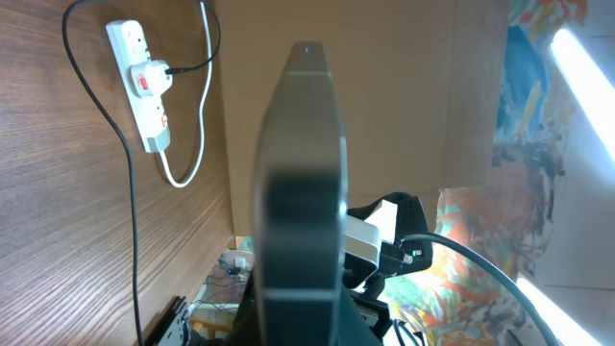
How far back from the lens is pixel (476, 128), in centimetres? 87.4
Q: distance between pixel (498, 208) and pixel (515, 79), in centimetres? 100.1
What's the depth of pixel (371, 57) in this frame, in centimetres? 84.1
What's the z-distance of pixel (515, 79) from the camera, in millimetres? 2263
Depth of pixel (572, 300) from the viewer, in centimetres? 232.9
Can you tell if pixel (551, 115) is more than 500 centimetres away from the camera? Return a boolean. False
